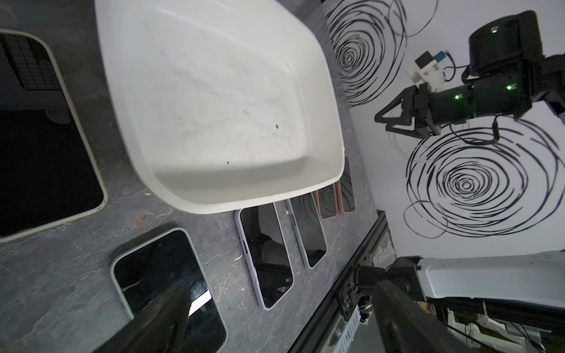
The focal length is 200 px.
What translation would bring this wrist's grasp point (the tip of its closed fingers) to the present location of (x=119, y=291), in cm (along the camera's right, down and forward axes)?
(-15.0, 4.9, 8.9)

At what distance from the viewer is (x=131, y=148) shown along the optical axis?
0.490ft

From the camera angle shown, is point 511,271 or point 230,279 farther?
point 511,271

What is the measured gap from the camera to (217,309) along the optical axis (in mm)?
241

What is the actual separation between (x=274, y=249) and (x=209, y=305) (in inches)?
4.61

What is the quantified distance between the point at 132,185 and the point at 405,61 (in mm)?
720

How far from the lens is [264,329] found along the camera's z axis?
29.5cm

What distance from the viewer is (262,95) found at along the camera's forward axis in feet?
1.20

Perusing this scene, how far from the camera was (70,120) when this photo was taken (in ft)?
0.58

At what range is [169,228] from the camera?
0.745 ft

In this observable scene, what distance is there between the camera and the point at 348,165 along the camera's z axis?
22.52 inches

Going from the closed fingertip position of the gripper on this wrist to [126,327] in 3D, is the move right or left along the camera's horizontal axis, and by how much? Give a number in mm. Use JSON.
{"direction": "left", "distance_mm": 52}

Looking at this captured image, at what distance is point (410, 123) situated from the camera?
1.241ft

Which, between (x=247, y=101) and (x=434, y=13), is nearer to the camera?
(x=247, y=101)

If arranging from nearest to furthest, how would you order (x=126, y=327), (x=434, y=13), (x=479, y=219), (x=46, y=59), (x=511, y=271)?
(x=126, y=327), (x=46, y=59), (x=511, y=271), (x=434, y=13), (x=479, y=219)

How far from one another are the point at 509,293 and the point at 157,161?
547 millimetres

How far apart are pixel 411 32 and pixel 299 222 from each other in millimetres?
597

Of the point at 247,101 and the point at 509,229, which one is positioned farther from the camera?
the point at 509,229

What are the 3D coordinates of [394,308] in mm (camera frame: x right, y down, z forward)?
(48, 51, 82)

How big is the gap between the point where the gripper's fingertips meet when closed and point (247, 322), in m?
0.23

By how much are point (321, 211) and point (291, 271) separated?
0.14 meters

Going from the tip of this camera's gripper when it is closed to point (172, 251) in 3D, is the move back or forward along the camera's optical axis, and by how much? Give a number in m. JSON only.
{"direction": "forward", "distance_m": 0.122}

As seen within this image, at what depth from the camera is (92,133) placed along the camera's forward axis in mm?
194

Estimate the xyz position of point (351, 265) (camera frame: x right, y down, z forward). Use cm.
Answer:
(17.7, 20.4, 49.5)

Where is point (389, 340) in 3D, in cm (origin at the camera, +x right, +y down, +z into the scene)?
(4.9, 6.8, 8.8)

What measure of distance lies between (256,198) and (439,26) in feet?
2.17

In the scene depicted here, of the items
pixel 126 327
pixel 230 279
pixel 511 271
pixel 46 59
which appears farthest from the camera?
pixel 511 271
